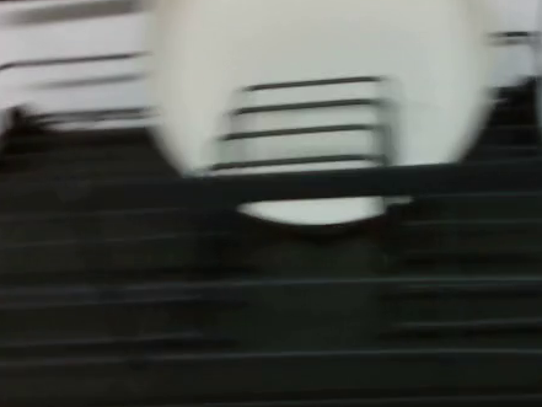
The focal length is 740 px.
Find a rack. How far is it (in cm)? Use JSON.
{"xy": [132, 303], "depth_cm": 44.5}
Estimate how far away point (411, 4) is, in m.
0.49
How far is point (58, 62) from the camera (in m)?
0.67
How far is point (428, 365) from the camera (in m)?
0.39
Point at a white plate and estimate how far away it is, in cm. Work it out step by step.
Location: (232, 32)
Opposite edges: (151, 73), (488, 73)
Apparent size = 488 - 151 = 337 px
Actual size ~ 21.9 cm
Distance = focal length * actual size / apparent size = 740 * 21.9 / 337 = 48.1 cm
